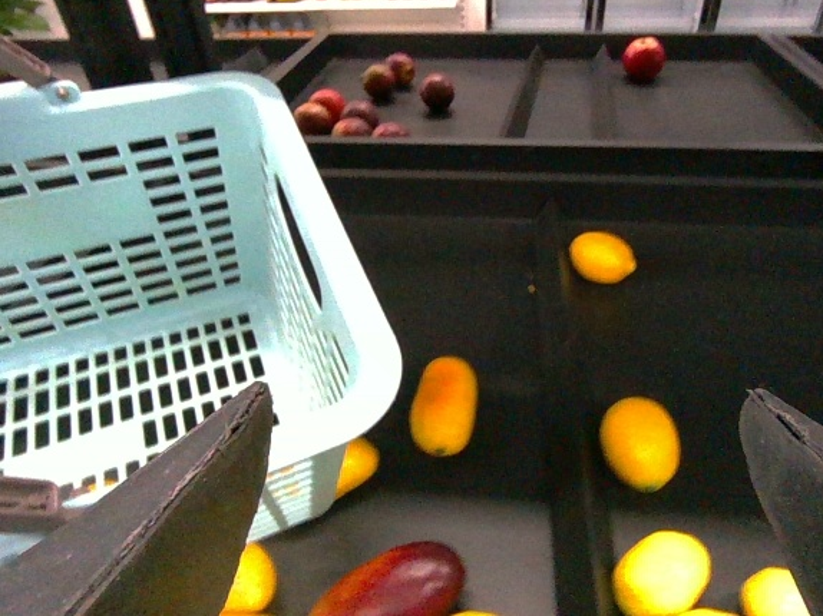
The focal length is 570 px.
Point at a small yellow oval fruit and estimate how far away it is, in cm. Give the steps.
Pixel: (661, 579)
Edges: (612, 573), (710, 573)
Size in pixels = 710 − 612 = 98 px
Real size ≈ 6.9 cm
Distance = focal length × real size / size in pixels = 570 × 6.9 / 98 = 40.1 cm
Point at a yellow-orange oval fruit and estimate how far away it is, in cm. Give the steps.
Pixel: (445, 407)
Edges: (435, 456), (452, 357)
Size in pixels = √((452 − 435)² + (456 − 357)²) = 100 px
Real size ≈ 9.4 cm
Distance = focal length × real size / size in pixels = 570 × 9.4 / 100 = 53.6 cm
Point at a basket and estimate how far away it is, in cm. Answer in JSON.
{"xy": [179, 265], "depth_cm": 47.7}
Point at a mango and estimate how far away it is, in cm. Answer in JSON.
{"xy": [416, 579], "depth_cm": 38.2}
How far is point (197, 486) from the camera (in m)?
0.075
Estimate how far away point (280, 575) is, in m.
0.419
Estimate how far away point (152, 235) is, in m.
0.441
